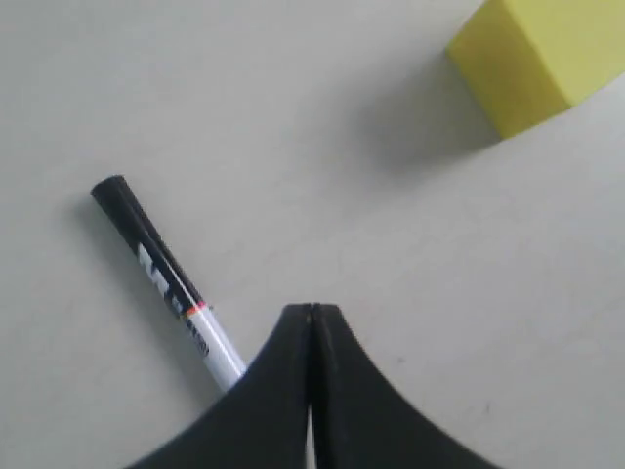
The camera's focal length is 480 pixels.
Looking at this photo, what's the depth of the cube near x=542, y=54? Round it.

About 21 centimeters.

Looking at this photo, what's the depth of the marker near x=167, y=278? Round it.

About 22 centimeters.

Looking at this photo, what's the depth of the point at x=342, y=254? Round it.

About 25 centimeters.

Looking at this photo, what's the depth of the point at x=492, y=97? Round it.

About 25 centimeters.

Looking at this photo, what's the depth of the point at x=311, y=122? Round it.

About 25 centimeters.

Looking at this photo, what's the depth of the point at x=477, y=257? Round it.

About 26 centimeters.

